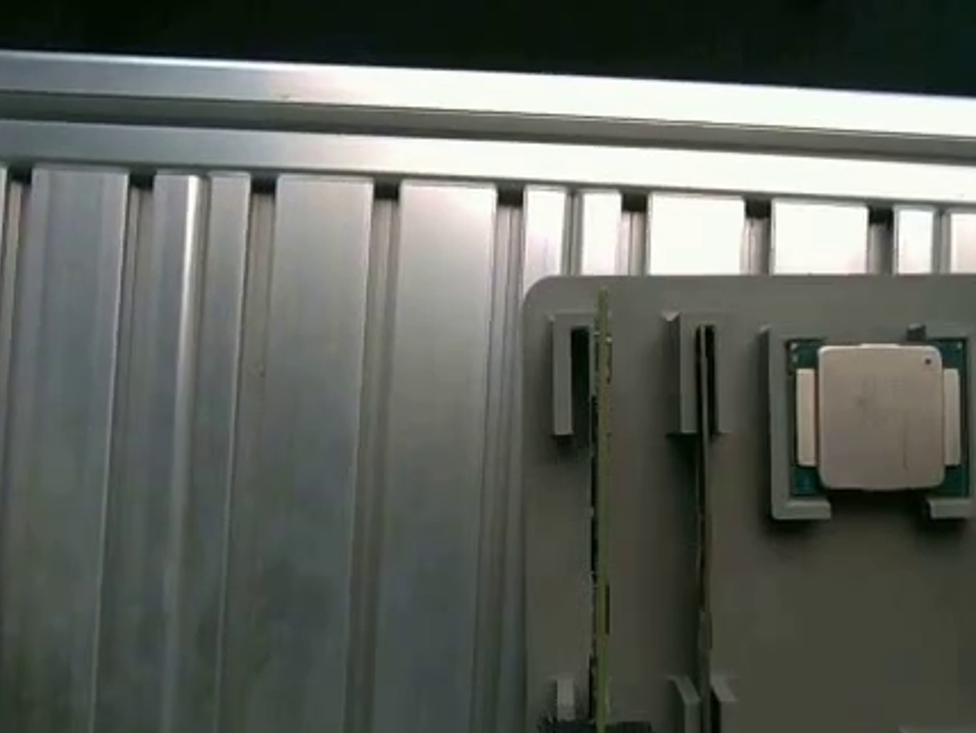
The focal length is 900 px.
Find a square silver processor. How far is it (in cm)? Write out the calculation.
Position in the image: (883, 392)
Opposite edges: (881, 344), (881, 490)
Size in pixels = 490 - 344 = 146 px
True size ≈ 4.3 cm
Depth = focal length · true size / size in pixels = 900 · 4.3 / 146 = 26.5 cm
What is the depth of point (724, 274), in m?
0.287
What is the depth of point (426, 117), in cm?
29.0
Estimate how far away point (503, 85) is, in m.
0.289
